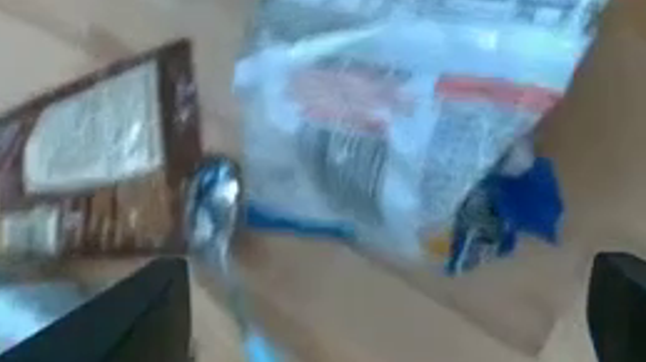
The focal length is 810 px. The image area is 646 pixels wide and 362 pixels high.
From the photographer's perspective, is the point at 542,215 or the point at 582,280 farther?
the point at 582,280

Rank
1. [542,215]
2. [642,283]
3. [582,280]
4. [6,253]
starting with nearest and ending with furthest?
[642,283], [542,215], [582,280], [6,253]

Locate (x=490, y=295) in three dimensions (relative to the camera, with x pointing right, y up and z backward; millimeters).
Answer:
(48, -33, -232)

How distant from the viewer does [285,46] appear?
0.677 feet

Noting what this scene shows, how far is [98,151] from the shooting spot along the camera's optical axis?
31.7 cm

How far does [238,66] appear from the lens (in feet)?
0.740

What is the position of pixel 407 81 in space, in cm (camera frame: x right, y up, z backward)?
(1.9, 2.2, -18.0)

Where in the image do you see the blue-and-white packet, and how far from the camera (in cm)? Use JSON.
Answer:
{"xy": [460, 43], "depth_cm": 17.3}

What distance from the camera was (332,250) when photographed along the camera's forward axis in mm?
264

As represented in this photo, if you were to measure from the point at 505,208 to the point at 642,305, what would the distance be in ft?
0.318

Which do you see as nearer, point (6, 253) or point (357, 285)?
point (357, 285)

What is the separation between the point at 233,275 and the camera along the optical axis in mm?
287

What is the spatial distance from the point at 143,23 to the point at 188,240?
0.088 metres

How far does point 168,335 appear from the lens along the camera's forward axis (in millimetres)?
94

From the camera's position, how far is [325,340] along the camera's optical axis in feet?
0.868

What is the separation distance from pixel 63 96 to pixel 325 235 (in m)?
0.138

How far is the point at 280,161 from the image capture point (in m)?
0.218

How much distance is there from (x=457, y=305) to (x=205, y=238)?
96 millimetres
